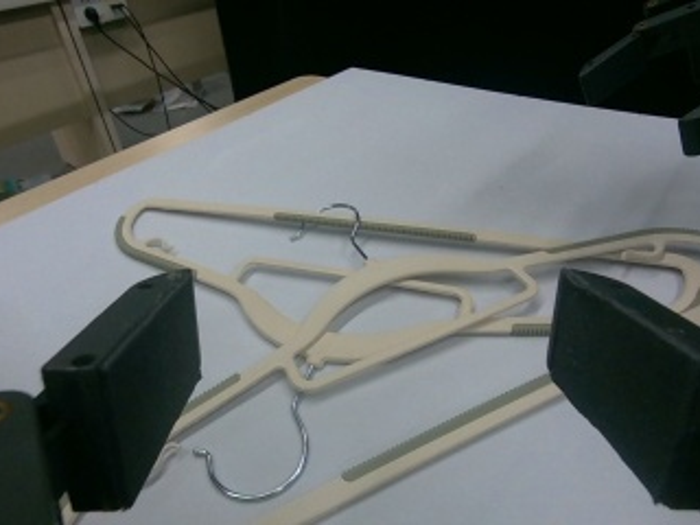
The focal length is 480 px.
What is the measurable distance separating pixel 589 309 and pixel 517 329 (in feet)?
0.617

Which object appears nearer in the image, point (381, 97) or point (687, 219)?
point (687, 219)

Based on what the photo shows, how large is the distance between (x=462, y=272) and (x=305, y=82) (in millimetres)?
504

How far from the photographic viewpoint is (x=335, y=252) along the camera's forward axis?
0.336m

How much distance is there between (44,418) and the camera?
2.53 inches

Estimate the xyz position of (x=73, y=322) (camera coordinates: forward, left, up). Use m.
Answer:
(0.291, 0.174, -0.038)

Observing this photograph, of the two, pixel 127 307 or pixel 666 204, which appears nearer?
pixel 127 307

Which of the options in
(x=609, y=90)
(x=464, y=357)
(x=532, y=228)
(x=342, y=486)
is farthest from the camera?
(x=532, y=228)

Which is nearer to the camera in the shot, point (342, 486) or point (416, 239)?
point (342, 486)

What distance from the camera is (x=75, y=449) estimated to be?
6.6 centimetres

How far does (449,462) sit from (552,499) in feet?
0.140

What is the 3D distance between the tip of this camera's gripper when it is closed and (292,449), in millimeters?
136

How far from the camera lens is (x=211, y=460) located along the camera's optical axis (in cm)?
21.5

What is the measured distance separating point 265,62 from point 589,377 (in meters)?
1.526

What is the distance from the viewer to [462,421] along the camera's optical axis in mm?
226

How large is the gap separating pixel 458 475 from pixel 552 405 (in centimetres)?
6.1

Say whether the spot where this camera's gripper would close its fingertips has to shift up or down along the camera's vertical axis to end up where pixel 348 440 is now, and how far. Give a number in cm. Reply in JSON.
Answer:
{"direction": "down", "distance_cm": 7.7}

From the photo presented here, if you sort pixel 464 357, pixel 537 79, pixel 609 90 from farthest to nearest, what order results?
1. pixel 537 79
2. pixel 609 90
3. pixel 464 357

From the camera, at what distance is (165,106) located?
2150mm

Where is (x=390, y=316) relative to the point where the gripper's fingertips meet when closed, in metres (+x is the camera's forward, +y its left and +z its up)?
(0.171, -0.017, -0.026)

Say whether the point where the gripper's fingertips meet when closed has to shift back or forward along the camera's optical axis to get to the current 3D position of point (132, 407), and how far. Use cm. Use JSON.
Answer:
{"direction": "back", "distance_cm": 4.3}

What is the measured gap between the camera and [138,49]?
154.4 cm

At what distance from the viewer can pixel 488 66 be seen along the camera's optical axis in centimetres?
102.5

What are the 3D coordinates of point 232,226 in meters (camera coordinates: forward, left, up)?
(0.369, 0.092, 0.028)

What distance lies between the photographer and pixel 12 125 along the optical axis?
1.394 meters

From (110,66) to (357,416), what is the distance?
1664mm

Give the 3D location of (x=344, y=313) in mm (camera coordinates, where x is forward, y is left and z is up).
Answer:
(286, 3, -31)
